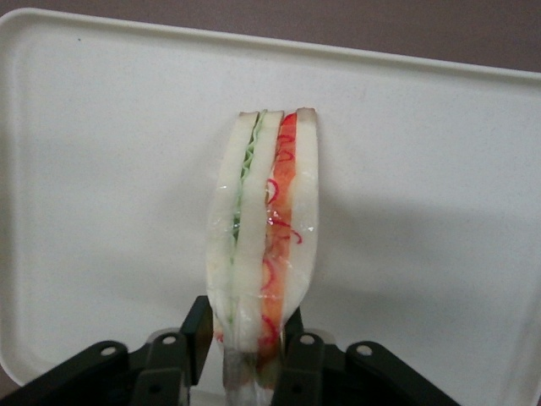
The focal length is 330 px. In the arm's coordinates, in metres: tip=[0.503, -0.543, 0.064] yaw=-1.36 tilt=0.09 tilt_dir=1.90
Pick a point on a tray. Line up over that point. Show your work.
Tray: at (119, 110)
Spot straight below the gripper: (248, 312)
Offset right in the image ≈ -0.091 m
Offset up in the image ≈ 0.106 m
Image right, in the arm's axes = (cos(yaw), sin(yaw)) = (cos(-1.36), sin(-1.36)) = (0.209, -0.978)
Image up, in the arm's axes = (-sin(yaw), cos(yaw)) = (0.978, 0.209)
Move = offset right · image right + offset up · image up = -0.091 · (0.209, -0.978) + 0.106 · (0.978, 0.209) = (0.085, 0.111) m
New position = tip + move = (0.503, -0.543) + (0.085, 0.111) = (0.588, -0.432) m
Distance to move = √(0.085² + 0.111²) = 0.140 m
Already lined up (within 0.02 m)? 0.140 ≥ 0.02, so no
